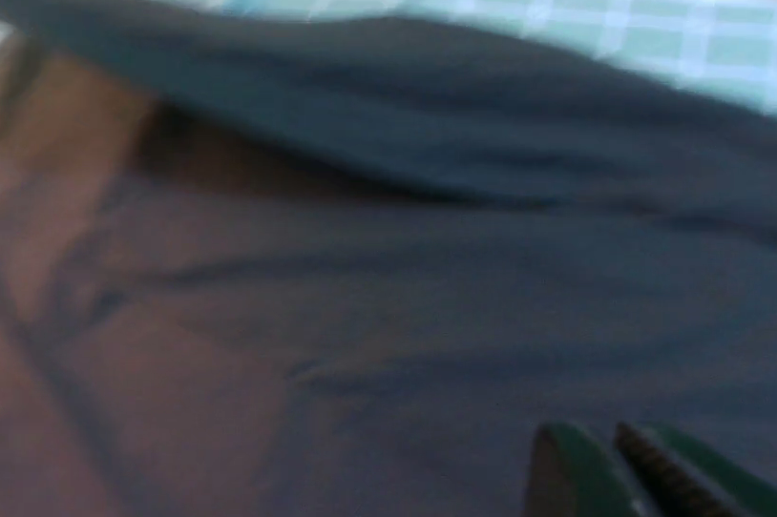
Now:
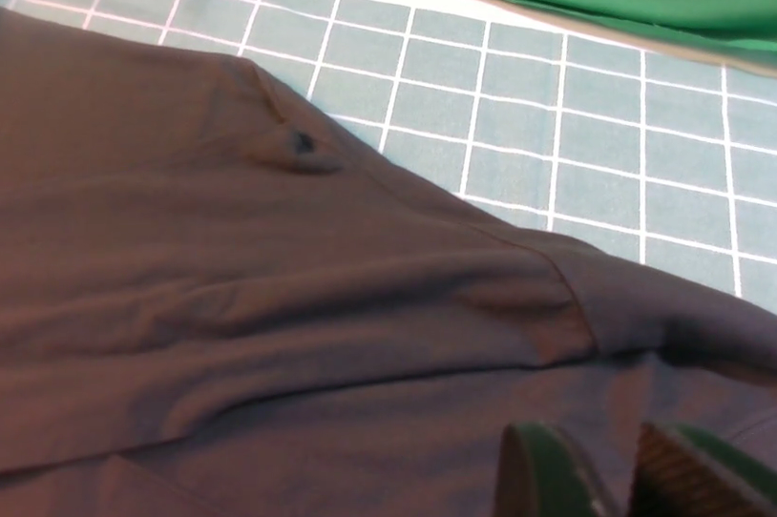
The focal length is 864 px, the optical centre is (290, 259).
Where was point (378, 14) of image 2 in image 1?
[595, 0]
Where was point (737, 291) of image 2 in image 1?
out of view
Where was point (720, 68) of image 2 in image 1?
out of view
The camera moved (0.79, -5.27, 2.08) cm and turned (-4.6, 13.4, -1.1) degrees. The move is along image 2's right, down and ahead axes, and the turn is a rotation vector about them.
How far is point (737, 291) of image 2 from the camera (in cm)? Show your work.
In image 1: out of view, so can't triangulate
Depth ~ 45.6 cm
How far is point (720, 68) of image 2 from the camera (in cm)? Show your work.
In image 1: out of view, so can't triangulate
Depth ~ 54.7 cm
